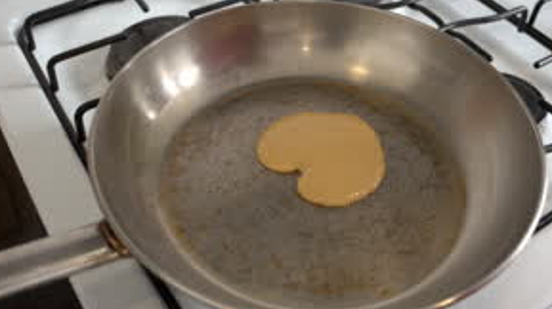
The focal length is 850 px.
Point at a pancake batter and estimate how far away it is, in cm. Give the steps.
Pixel: (325, 155)
Endpoints: (262, 136), (382, 174)
Span in the image = √((382 − 262)² + (174 − 136)²) = 126 px
True span ≈ 9.0 cm
Distance from the camera = focal length × true span / span in the image = 850 × 9.0 / 126 = 60.7 cm
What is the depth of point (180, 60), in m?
0.635
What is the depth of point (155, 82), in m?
0.617
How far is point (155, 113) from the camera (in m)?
0.616
